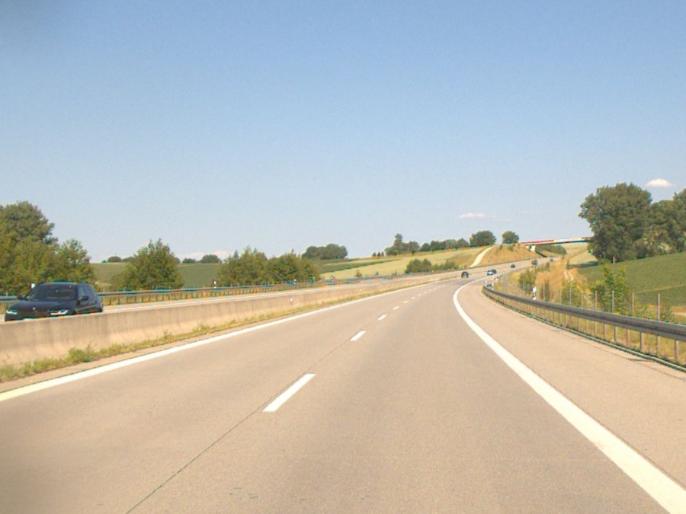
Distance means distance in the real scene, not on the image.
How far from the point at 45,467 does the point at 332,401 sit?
6093mm

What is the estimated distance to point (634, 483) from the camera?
942 centimetres

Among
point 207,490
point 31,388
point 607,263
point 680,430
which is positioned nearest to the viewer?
point 207,490

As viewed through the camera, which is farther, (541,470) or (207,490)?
(541,470)

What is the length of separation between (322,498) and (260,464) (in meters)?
1.80

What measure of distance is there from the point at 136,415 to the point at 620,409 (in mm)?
5824

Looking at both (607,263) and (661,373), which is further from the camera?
(607,263)

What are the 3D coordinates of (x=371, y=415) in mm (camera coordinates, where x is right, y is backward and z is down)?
(338, -14248, 1752)

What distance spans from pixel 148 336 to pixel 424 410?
15699 millimetres

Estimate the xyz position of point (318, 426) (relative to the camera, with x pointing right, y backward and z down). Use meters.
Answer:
(-0.25, -13.16, 1.72)

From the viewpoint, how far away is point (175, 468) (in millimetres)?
10203

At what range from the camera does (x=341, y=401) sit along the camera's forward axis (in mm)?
15870

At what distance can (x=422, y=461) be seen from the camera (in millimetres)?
10589

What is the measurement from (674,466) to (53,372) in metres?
12.7

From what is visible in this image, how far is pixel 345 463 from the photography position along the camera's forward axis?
34.4 feet

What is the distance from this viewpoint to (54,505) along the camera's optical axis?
8.52m

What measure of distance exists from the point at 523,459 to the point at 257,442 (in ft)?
8.82

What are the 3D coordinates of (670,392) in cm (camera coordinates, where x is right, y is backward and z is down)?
(476, -1756, 188)

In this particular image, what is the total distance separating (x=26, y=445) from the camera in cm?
1167

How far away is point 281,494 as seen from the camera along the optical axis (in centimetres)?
896

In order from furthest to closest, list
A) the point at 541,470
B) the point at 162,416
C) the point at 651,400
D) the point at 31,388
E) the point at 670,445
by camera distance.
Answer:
1. the point at 31,388
2. the point at 651,400
3. the point at 162,416
4. the point at 670,445
5. the point at 541,470

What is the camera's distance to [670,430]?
12.8 m

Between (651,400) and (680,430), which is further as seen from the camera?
(651,400)
